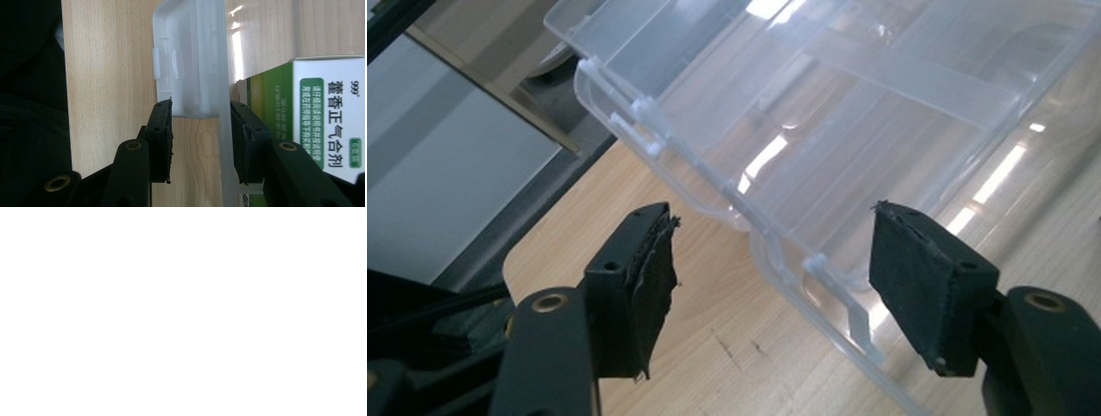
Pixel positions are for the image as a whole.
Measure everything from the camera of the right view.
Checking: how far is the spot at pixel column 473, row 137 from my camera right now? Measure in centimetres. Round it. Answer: 117 centimetres
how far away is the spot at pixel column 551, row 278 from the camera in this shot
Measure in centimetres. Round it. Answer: 40 centimetres
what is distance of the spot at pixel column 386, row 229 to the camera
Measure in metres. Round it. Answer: 1.15 metres
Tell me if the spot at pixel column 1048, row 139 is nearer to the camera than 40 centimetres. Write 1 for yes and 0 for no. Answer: 1
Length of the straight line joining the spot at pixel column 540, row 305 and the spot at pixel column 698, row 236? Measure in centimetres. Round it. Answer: 29 centimetres
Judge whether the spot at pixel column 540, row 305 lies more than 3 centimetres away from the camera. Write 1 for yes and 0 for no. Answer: 1
